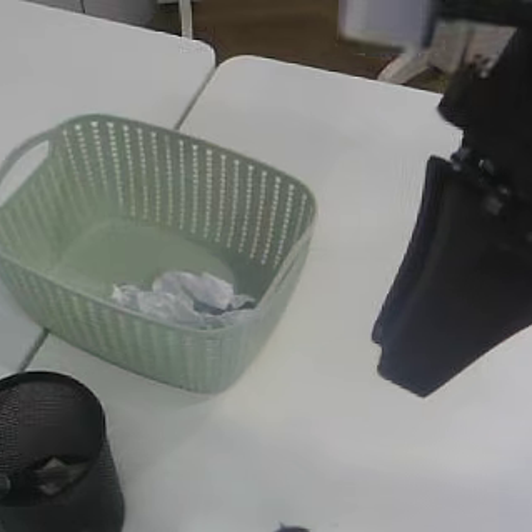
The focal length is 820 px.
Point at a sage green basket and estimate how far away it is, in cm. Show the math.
Position in the image: (129, 200)
Edge pixels: (95, 354), (183, 136)
Size in pixels = √((183 - 95)² + (354 - 136)²) = 235 px
Physical size ≈ 17.0 cm
Depth = focal length · physical size / size in pixels = 820 · 17.0 / 235 = 59.3 cm
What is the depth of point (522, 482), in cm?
52.0
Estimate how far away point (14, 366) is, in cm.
59.2
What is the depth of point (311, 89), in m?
0.748
